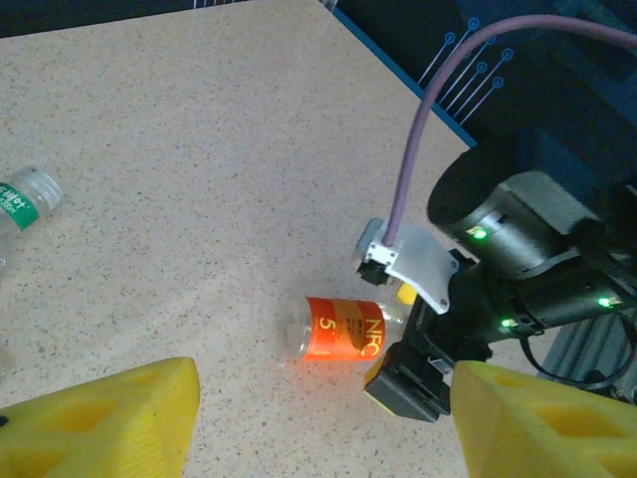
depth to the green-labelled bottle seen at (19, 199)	0.315 metres
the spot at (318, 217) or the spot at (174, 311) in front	The spot at (174, 311)
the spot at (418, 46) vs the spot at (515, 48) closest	The spot at (515, 48)
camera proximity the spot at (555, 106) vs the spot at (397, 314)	The spot at (397, 314)
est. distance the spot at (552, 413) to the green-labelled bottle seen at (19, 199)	0.384 metres
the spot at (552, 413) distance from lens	0.069 metres
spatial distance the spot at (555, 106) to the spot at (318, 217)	0.415 metres
